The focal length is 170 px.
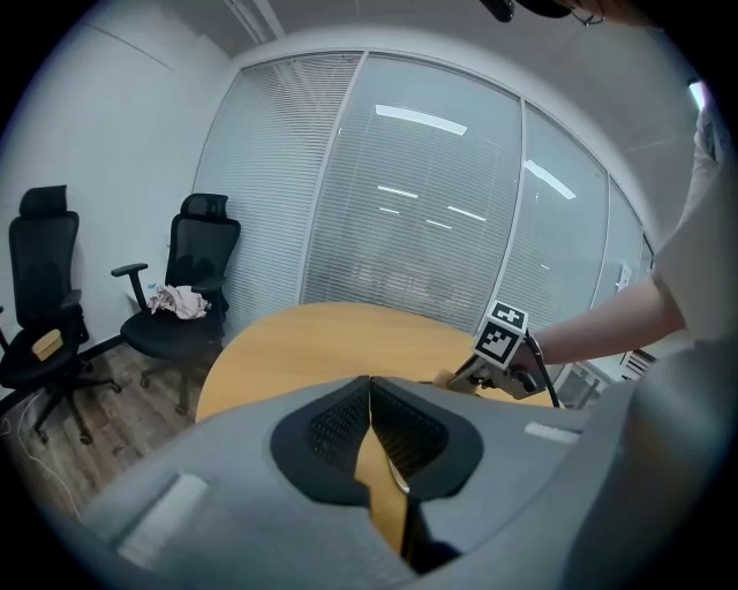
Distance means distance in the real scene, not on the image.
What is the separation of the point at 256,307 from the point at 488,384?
1.28 metres

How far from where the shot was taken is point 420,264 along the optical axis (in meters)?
0.92

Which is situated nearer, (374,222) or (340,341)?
(340,341)

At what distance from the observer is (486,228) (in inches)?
33.08

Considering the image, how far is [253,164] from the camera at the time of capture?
2.780 feet

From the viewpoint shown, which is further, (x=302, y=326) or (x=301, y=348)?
(x=302, y=326)

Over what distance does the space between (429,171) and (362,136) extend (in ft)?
1.39

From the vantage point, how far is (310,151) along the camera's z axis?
2.681 feet

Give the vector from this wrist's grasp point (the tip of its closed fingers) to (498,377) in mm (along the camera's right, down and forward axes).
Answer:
(208, 91, 123)

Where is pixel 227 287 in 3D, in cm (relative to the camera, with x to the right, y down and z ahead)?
(-102.3, -2.6, 106.0)

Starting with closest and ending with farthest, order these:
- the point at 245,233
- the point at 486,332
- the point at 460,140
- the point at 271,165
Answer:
the point at 486,332, the point at 460,140, the point at 271,165, the point at 245,233

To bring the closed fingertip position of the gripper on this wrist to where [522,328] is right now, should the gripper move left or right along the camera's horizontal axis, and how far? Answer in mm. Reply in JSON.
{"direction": "right", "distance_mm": 217}

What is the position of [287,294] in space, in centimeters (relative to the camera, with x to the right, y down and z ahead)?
(-50.5, 2.0, 102.6)

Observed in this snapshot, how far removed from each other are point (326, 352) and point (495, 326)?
36.4 centimetres

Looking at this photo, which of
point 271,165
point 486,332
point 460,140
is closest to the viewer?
point 486,332

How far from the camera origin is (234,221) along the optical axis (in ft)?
2.93

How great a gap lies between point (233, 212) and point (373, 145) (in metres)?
0.98

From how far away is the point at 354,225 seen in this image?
904 millimetres

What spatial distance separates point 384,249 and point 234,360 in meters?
0.81

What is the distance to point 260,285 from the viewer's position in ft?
3.38

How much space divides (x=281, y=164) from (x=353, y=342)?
3.574 feet

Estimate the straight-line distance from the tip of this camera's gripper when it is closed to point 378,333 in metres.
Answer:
0.49

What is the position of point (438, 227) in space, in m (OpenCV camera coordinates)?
(0.375, -0.342, 0.867)

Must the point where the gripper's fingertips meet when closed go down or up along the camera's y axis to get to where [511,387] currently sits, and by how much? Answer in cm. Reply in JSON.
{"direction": "down", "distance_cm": 11.0}

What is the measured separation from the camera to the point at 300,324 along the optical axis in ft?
1.68

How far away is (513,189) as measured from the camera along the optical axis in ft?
2.51

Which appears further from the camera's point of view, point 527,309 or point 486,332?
point 527,309
